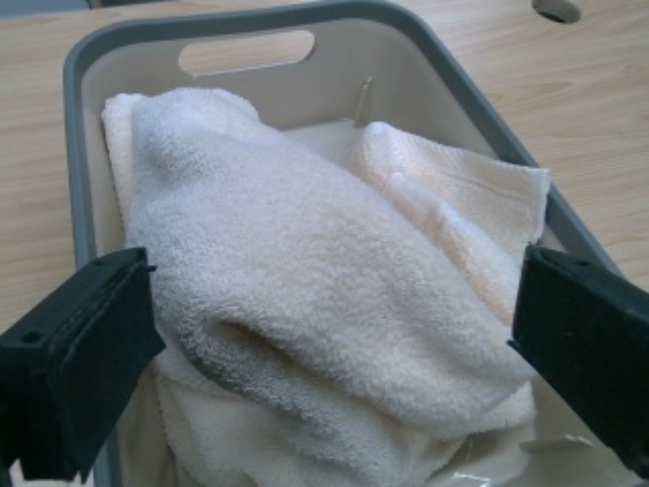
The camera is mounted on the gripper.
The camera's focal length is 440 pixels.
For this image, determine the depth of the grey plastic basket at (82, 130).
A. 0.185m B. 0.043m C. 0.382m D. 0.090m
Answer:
A
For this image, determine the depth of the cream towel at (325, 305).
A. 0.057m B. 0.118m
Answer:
B
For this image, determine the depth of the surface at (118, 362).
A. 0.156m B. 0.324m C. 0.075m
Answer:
C
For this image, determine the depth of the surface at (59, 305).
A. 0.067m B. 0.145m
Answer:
A
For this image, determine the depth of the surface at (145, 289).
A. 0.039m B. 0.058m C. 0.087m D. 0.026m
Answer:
C
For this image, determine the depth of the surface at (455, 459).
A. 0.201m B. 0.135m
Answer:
A
